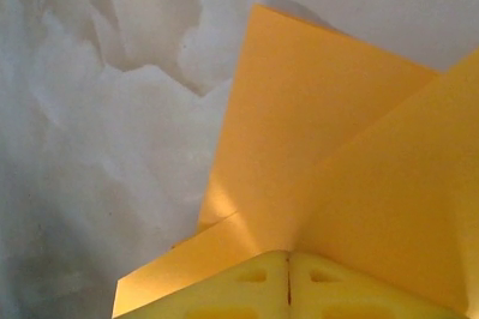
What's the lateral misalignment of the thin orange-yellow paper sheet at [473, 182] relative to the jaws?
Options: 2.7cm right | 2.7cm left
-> 2.7cm right
